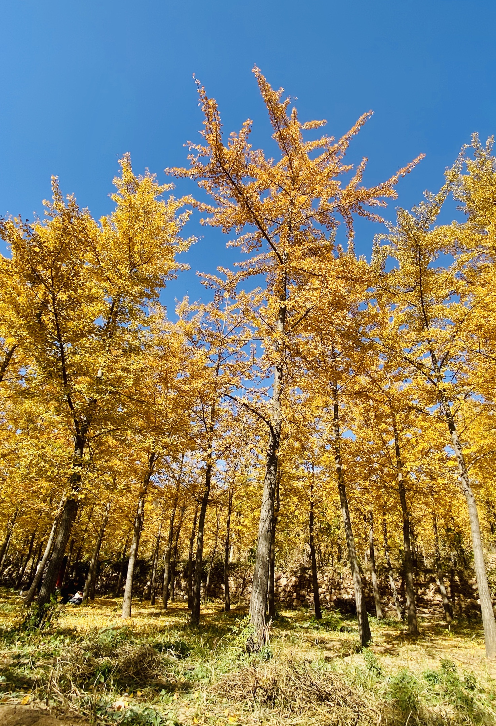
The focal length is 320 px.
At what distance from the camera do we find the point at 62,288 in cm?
719

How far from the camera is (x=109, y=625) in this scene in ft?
28.0

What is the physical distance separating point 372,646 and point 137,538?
8203 millimetres

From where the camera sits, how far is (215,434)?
8.07 m

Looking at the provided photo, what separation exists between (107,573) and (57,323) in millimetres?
31843

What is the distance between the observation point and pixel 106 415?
297 inches

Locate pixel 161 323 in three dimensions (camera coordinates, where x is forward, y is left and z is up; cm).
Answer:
(1395, 376, 172)

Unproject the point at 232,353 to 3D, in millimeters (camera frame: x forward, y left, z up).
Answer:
(11391, 557, 329)

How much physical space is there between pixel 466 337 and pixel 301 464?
6074 millimetres

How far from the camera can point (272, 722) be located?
12.1 ft

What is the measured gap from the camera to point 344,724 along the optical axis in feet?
11.5

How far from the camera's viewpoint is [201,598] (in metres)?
26.0

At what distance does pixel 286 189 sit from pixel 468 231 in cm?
832

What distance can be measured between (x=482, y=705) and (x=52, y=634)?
699cm

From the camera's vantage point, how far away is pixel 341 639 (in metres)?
9.84

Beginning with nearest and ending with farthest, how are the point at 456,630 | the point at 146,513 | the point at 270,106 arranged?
1. the point at 270,106
2. the point at 456,630
3. the point at 146,513

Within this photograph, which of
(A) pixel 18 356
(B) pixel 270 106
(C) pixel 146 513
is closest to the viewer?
(B) pixel 270 106

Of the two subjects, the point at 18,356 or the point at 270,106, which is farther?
the point at 18,356

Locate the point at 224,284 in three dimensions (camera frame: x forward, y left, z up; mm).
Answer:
(7773, 560, 1908)

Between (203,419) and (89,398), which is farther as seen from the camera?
(203,419)

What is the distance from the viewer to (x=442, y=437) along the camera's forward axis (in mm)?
9938

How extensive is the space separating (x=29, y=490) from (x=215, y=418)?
6.77 meters

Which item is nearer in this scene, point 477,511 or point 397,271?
point 477,511
